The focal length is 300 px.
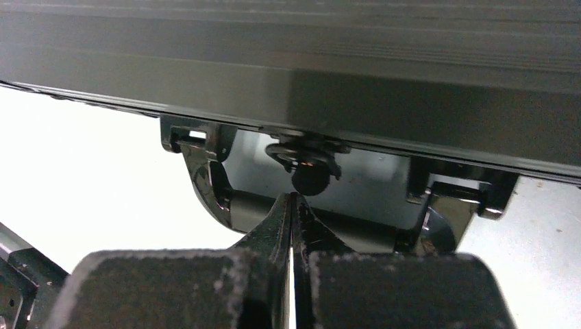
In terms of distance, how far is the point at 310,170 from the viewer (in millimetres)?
129

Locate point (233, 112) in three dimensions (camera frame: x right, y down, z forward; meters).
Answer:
(-0.017, -0.015, 0.083)

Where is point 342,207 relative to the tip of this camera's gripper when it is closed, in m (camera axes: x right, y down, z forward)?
(0.028, 0.006, 0.016)

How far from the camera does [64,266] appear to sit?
234 millimetres

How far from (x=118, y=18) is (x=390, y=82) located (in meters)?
0.084

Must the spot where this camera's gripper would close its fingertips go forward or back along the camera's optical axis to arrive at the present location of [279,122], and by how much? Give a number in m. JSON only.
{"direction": "back", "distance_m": 0.070}

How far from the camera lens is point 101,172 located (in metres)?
0.221

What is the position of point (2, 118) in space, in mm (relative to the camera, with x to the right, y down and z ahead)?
(-256, -42, 258)

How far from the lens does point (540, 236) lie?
0.450 ft

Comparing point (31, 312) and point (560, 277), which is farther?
point (31, 312)

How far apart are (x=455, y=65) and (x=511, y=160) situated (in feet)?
0.085

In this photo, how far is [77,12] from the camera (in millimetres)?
96

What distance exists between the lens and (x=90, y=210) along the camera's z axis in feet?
0.739

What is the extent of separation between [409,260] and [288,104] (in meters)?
0.053

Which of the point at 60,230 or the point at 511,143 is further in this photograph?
the point at 60,230

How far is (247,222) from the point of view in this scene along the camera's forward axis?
6.38 inches

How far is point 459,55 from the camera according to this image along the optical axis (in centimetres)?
6.1

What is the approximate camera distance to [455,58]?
2.42 inches

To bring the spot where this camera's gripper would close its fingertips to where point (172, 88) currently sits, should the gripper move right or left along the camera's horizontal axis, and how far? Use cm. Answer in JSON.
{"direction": "left", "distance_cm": 3.5}

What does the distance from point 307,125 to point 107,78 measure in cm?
6.9

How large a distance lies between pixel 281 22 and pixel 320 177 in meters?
0.072

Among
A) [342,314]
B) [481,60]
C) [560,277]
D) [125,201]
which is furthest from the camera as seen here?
[125,201]

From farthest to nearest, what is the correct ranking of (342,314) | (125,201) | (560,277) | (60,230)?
(60,230) > (125,201) > (560,277) > (342,314)

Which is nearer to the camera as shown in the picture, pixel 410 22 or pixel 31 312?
pixel 410 22

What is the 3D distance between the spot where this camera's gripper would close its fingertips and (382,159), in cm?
5.4

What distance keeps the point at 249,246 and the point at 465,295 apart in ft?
0.194

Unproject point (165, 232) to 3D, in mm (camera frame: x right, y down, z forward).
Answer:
(-88, 46, 203)
